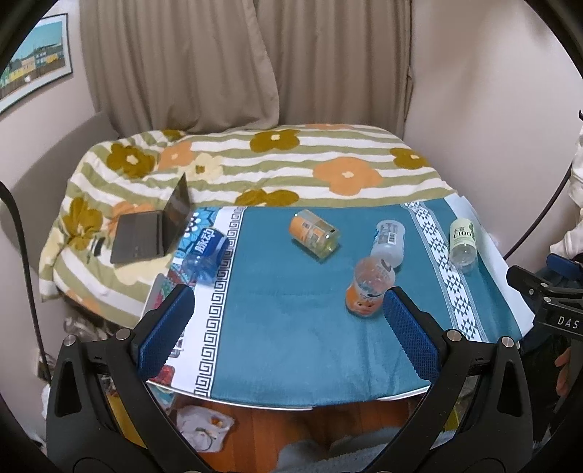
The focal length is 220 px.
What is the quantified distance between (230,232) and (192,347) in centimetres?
24.9

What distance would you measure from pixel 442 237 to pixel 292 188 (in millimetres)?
589

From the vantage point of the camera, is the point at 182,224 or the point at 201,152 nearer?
the point at 182,224

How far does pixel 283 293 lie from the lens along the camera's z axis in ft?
1.187

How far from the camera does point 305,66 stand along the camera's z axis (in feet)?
3.901

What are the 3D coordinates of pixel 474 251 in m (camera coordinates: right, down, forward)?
(0.360, 0.052, 0.330)

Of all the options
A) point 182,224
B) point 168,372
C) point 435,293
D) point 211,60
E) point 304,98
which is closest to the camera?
point 168,372

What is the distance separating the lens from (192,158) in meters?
1.083

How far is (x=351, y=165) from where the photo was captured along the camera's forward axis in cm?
97.8

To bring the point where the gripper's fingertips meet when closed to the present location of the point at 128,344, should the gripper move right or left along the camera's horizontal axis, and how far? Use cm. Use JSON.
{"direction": "left", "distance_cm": 5.8}

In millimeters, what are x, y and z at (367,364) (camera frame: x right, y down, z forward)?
(111, 203, 265)

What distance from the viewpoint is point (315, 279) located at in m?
0.379

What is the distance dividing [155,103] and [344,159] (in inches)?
52.13

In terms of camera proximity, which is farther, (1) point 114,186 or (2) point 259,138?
(2) point 259,138

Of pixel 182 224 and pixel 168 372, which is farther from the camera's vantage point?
pixel 182 224

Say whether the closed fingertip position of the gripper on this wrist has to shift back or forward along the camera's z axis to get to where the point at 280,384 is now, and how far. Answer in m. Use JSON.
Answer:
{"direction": "forward", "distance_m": 0.122}

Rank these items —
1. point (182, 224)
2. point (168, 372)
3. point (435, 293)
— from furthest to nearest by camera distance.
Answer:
point (182, 224) → point (435, 293) → point (168, 372)

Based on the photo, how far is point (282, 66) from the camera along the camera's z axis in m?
1.198

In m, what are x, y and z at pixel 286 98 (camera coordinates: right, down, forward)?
(-0.030, -0.848, 1.335)

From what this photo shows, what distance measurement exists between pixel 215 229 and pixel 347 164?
0.774 meters

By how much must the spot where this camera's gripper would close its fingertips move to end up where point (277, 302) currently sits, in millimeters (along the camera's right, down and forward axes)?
(-21, 92, 219)

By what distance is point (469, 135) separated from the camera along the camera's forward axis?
77.4 cm

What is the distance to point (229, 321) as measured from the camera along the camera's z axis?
32.4cm

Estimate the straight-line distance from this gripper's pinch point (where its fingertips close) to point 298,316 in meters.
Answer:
0.228

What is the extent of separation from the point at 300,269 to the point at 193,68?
1427 mm

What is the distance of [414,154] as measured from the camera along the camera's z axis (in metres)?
1.050

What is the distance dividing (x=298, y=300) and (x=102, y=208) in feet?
3.156
